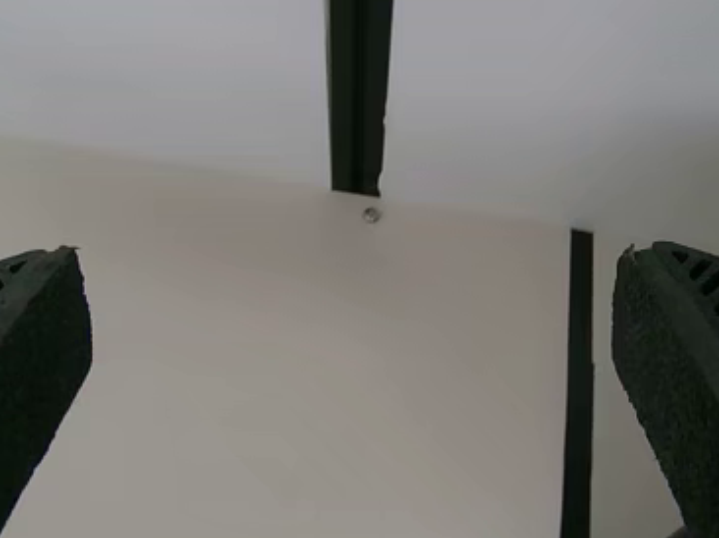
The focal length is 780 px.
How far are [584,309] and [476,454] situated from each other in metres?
0.142

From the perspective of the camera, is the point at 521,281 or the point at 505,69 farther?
the point at 521,281

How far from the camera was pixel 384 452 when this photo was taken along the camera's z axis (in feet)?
1.690

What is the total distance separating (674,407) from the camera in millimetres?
92

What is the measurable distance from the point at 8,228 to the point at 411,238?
308 mm

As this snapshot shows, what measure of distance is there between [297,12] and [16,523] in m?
0.357

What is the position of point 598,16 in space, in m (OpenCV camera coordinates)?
(0.140, -0.148, 0.436)

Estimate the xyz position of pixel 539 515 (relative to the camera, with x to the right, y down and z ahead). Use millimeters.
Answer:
(115, 156, 495)

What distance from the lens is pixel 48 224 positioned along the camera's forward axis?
23.79 inches

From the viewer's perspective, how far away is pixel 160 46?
1.729 ft

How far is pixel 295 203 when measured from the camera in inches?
24.40

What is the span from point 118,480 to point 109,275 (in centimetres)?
15.3

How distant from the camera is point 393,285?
22.89 inches

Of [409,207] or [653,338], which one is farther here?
[409,207]

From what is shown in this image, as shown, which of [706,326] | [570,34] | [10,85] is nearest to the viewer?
[706,326]

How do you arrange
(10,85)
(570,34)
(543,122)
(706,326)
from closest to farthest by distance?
(706,326)
(570,34)
(543,122)
(10,85)

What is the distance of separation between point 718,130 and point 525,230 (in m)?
0.168

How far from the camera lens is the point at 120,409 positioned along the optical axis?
1.730 feet

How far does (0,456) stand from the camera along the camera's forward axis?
0.299ft

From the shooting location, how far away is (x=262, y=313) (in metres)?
0.568

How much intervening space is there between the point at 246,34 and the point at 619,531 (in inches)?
15.73

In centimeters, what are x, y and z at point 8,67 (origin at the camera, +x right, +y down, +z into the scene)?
(-26.0, -15.0, 57.7)

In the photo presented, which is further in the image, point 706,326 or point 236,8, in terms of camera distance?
point 236,8
